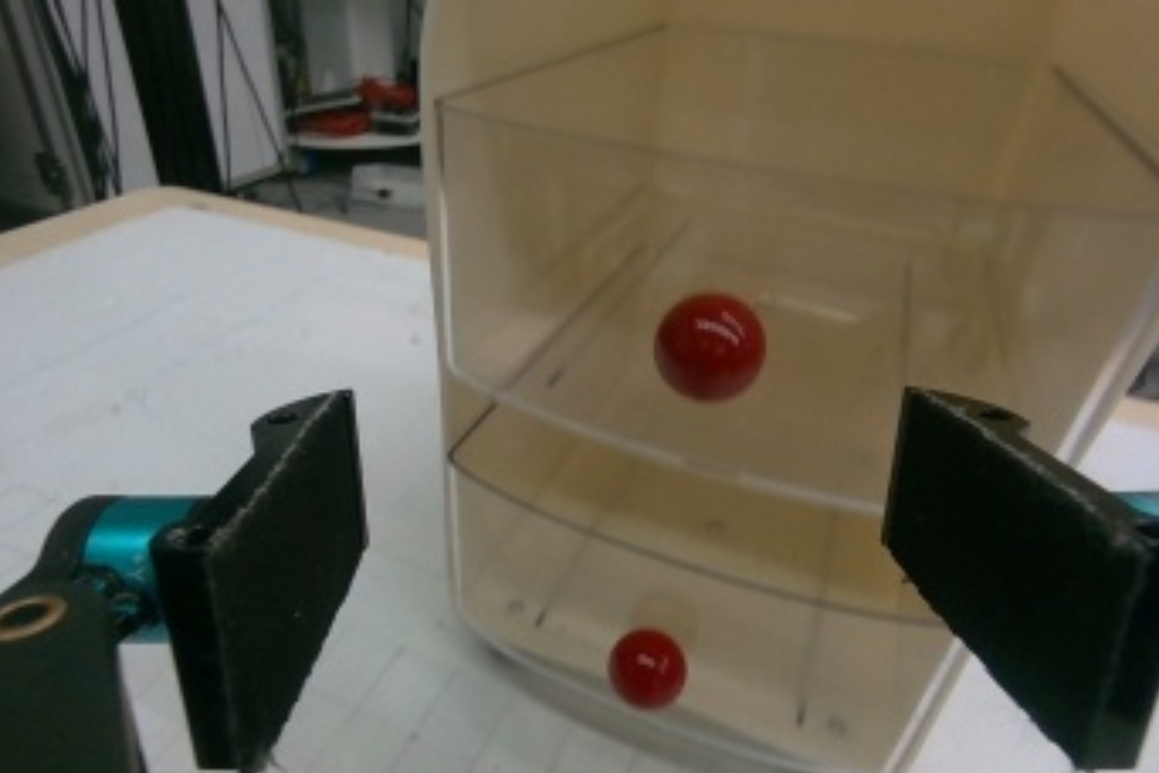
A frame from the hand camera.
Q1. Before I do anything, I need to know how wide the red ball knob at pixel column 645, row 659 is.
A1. About 17 millimeters

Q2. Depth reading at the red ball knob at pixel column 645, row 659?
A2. About 158 millimeters

